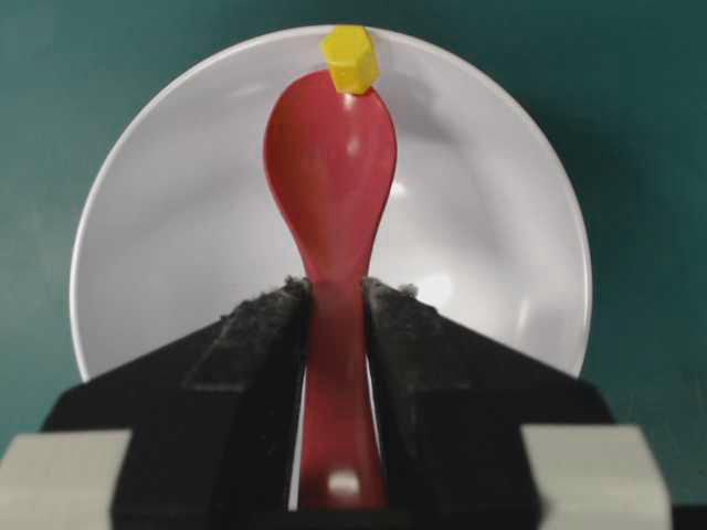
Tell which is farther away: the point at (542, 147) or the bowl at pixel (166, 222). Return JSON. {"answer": "bowl at pixel (166, 222)"}
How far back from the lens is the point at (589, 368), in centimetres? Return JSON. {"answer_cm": 25.6}
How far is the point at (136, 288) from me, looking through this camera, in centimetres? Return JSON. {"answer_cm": 23.6}
